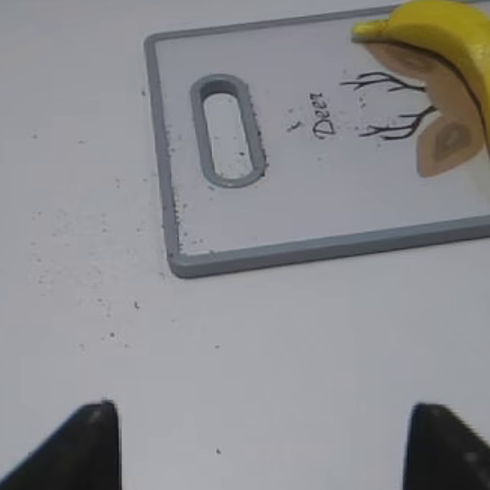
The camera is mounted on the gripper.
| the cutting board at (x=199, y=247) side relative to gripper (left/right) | Left. |
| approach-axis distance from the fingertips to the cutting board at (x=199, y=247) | 30.5 centimetres. |
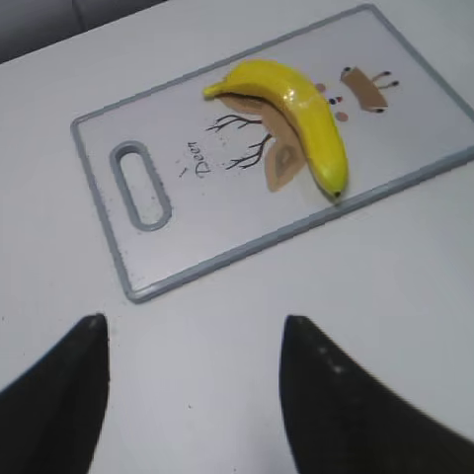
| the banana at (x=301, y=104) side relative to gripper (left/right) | Right. |
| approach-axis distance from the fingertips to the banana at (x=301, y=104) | 36.3 centimetres. |
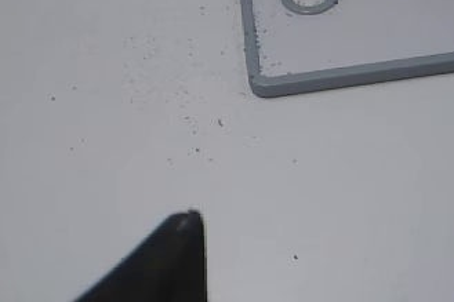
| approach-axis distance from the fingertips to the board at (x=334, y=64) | 30.6 centimetres. |
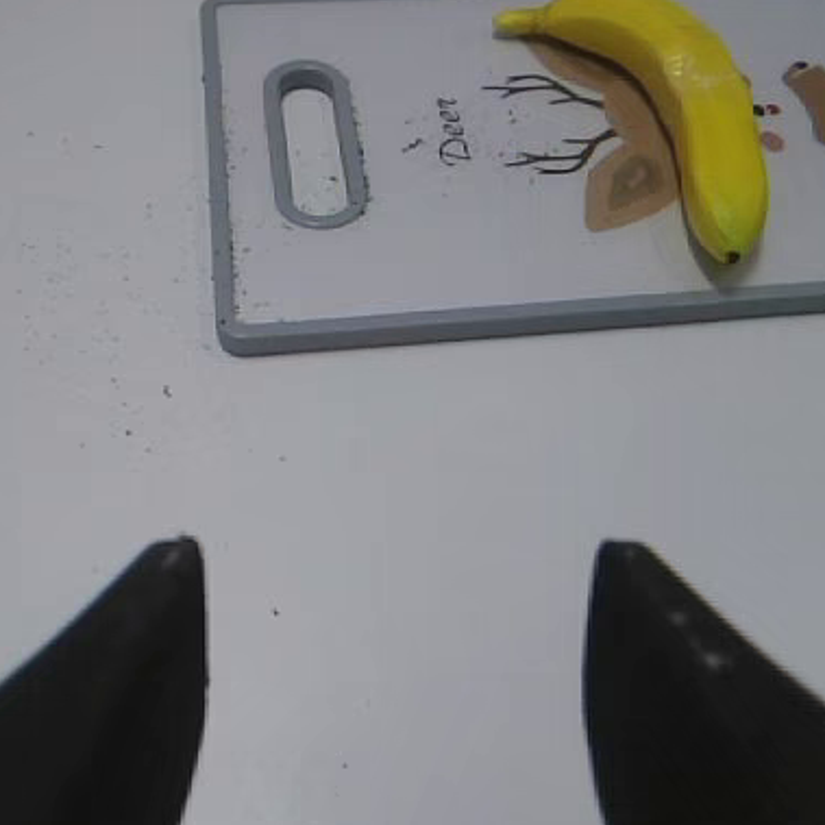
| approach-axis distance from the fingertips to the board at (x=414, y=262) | 32.5 centimetres. |
